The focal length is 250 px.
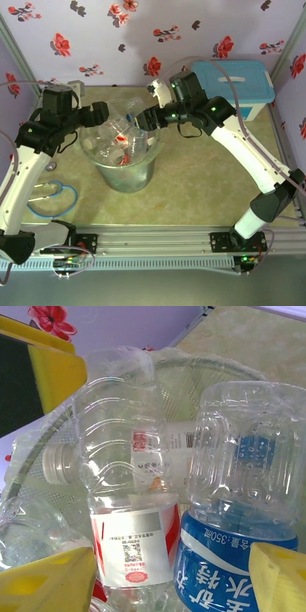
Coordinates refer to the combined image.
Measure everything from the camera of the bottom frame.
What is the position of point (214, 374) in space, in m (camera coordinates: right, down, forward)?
(0.050, -0.069, 0.200)

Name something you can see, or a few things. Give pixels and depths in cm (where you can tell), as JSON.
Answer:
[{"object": "red-labelled bottle", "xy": [131, 551], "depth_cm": 16.4}, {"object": "blue-labelled bottle", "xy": [242, 498]}]

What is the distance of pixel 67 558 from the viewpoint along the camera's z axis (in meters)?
0.082

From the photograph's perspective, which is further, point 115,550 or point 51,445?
point 51,445

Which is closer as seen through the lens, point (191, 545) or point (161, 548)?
point (191, 545)

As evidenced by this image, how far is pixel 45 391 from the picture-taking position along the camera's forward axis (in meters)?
0.134

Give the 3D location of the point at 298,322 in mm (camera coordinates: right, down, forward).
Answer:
(319, -300, 523)

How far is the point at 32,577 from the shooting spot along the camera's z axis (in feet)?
0.239

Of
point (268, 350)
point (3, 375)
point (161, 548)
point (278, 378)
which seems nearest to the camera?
point (3, 375)

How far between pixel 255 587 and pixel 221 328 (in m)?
0.672

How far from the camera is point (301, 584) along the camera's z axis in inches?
2.34

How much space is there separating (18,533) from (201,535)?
170 mm

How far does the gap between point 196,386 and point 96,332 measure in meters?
0.495

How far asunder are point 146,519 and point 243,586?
71mm

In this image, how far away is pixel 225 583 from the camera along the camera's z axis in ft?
0.397

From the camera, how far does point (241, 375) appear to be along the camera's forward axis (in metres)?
0.185

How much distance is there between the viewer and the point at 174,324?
0.717 metres

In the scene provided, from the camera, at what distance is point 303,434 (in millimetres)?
142
